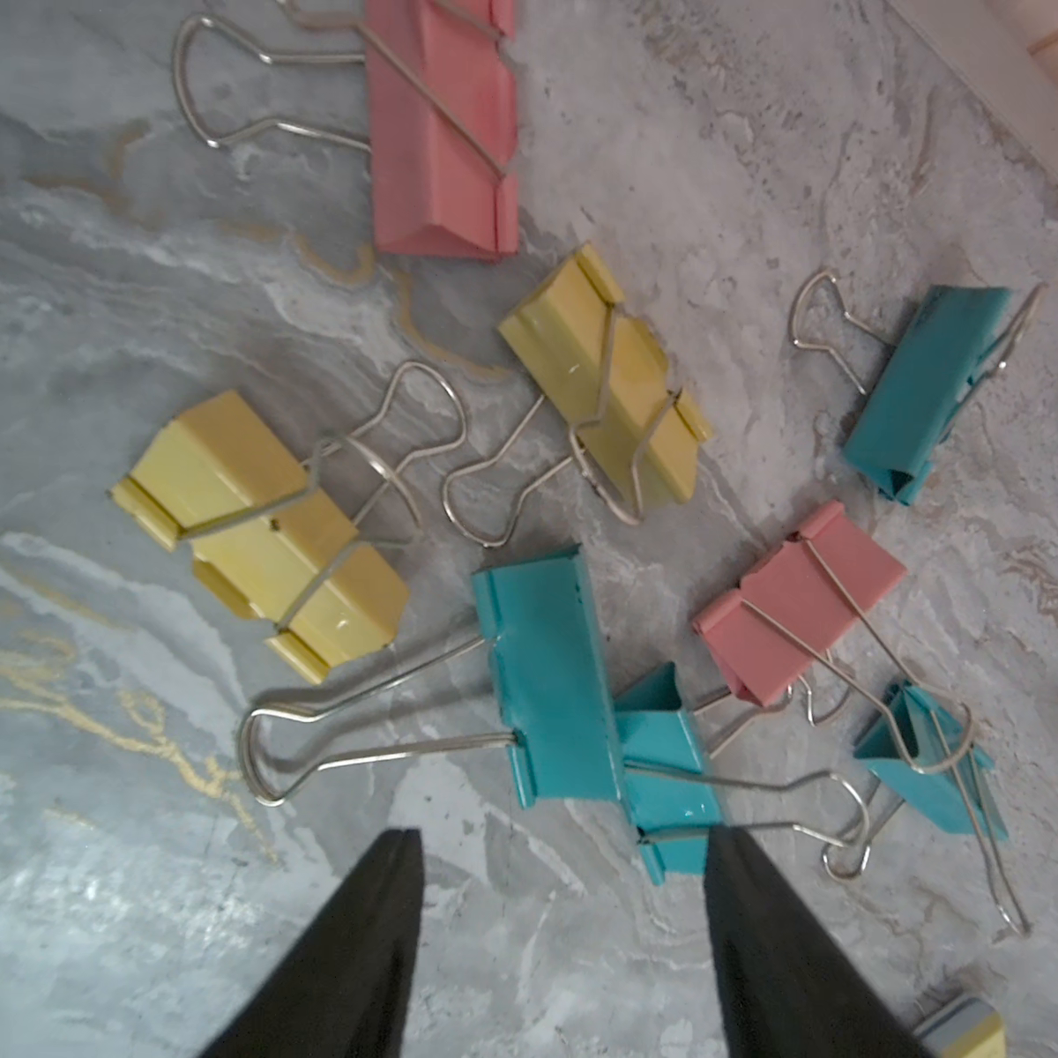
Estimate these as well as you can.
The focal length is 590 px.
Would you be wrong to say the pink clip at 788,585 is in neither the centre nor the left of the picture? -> no
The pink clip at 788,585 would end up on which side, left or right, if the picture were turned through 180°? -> left
